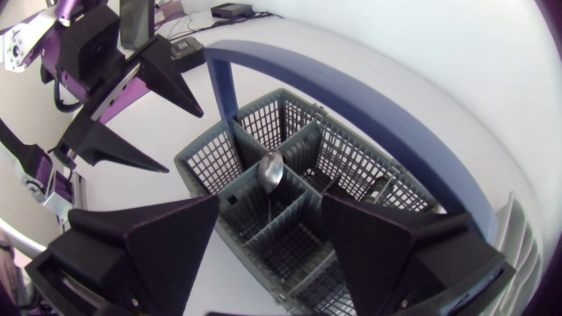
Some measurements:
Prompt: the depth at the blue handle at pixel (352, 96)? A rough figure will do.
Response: ~7 cm

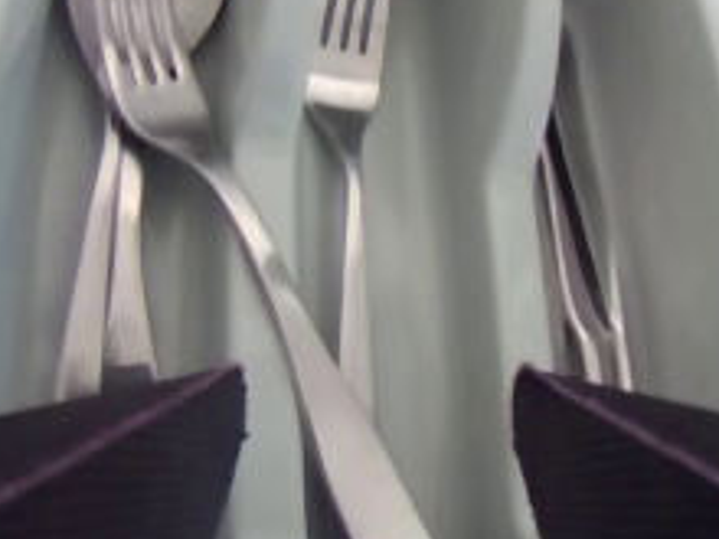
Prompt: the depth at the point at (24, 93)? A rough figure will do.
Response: ~15 cm

